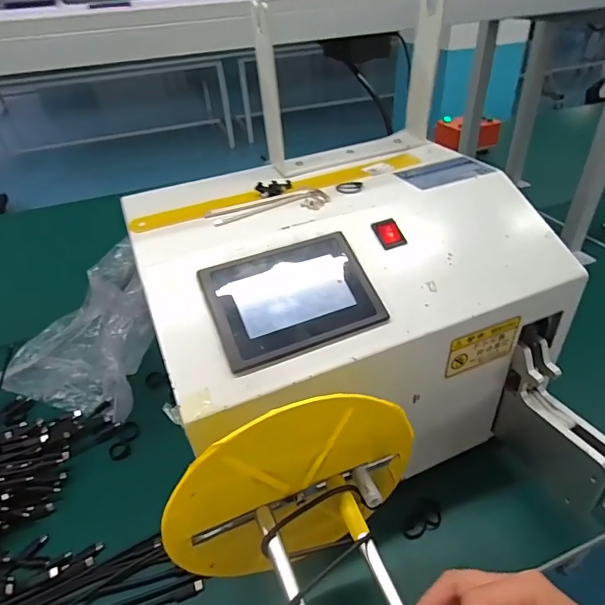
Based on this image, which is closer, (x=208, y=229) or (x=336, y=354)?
(x=336, y=354)

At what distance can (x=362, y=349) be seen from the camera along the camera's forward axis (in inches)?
14.17

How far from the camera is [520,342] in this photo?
1.427 feet

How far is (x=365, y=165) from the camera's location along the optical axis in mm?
518

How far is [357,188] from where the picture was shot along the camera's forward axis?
1.538ft

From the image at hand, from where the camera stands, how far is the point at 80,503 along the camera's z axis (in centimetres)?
51.4

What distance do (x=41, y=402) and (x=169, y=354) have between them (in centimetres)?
40.0

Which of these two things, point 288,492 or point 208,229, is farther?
point 208,229

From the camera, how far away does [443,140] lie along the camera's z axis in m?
1.274

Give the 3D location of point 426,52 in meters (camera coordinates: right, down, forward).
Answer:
(0.139, -0.280, 0.491)

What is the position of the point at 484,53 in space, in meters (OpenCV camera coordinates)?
(0.371, -0.508, 0.894)

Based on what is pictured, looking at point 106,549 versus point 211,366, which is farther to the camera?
point 106,549

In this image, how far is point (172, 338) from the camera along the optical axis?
0.346 m

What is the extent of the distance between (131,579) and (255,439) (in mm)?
286

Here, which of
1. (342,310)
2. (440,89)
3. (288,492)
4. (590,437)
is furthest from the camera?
(440,89)

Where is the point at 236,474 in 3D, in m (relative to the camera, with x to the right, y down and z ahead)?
(-0.044, 0.116, 0.296)

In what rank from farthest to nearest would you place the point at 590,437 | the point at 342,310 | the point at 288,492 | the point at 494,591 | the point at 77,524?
1. the point at 77,524
2. the point at 590,437
3. the point at 342,310
4. the point at 288,492
5. the point at 494,591

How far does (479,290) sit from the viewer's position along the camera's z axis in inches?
15.73

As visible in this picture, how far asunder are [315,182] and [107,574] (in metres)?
0.459

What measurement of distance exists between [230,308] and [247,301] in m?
0.015

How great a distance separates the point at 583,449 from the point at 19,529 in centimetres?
58.6

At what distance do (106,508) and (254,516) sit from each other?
0.915 ft

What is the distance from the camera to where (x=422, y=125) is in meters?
0.541
